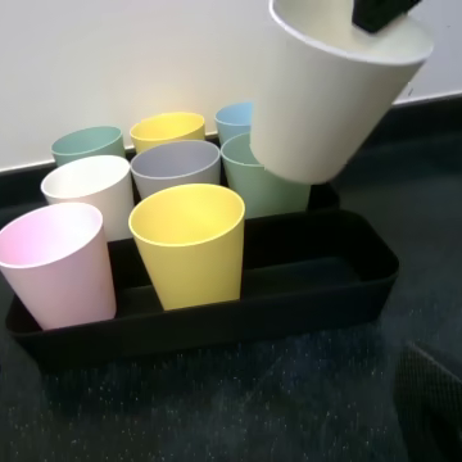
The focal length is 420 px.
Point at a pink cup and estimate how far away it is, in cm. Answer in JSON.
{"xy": [49, 248], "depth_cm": 31.8}
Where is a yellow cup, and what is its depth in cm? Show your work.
Position in the image: (186, 222)
Edge pixels: (182, 185), (200, 304)
Apparent size = √((200 − 182)² + (304 − 185)²) = 120 px
Physical size ≈ 9.0 cm
Distance from the camera = focal length × physical size / apparent size = 420 × 9.0 / 120 = 31.5 cm
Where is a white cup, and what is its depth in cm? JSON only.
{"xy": [338, 71], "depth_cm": 18.7}
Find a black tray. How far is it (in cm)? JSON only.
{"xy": [320, 265], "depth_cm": 34.4}
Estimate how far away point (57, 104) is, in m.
0.493
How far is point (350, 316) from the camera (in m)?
0.281
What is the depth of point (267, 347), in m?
0.285
